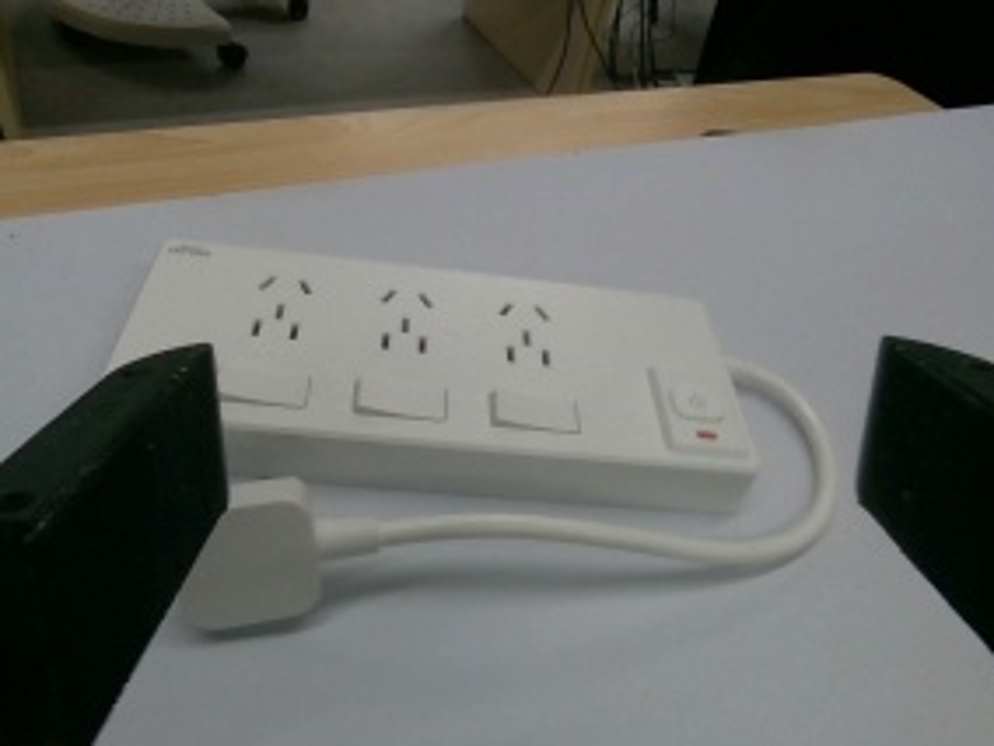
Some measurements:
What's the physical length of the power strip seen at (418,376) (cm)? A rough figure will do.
21 centimetres

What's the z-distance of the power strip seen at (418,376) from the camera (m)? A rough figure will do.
0.25 metres

